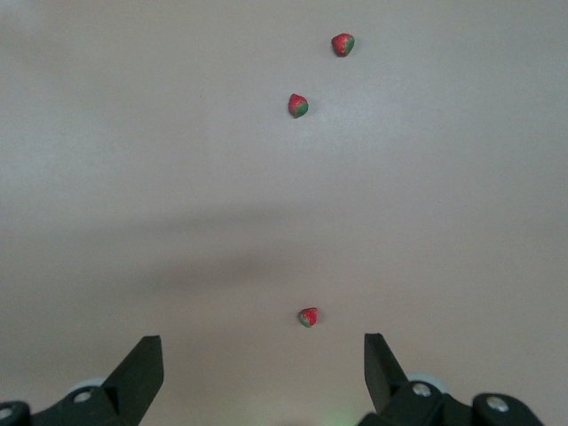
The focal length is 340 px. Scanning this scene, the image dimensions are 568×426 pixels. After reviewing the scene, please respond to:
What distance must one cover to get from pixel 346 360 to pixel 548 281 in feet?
1.319

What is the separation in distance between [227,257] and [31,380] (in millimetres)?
480

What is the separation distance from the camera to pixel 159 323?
25.98 inches

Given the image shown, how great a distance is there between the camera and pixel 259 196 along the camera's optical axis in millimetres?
614

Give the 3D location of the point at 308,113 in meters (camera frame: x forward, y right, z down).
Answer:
(0.589, 0.038, -0.174)

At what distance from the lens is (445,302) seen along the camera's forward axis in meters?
0.641

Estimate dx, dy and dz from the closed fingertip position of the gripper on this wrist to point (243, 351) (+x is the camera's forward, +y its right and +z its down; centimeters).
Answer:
(50.2, -7.2, 20.8)

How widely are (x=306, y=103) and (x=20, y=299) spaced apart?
2.150 ft

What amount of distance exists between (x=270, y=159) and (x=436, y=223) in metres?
0.318

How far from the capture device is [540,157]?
23.27 inches

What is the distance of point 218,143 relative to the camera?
60.1 cm

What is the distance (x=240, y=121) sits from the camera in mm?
593

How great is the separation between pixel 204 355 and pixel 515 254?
61.5 centimetres

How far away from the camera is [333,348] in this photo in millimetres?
661

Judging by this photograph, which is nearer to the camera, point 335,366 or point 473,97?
point 473,97

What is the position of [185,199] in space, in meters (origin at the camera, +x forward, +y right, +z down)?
(0.618, -0.182, -0.027)

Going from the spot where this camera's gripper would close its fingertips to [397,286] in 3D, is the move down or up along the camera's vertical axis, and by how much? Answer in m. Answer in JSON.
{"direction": "down", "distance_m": 0.074}

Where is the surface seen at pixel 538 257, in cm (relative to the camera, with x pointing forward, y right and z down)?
(62.2, 46.1, 7.9)

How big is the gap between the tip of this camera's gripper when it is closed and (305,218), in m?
0.461

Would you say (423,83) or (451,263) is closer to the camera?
(423,83)

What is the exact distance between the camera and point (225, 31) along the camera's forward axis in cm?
56.9

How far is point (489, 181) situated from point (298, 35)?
1.360 ft

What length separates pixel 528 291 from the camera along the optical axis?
2.078 ft

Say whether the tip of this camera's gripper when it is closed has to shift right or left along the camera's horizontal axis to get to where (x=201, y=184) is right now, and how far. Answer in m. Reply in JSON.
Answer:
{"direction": "left", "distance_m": 0.140}

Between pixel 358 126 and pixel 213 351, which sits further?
pixel 213 351
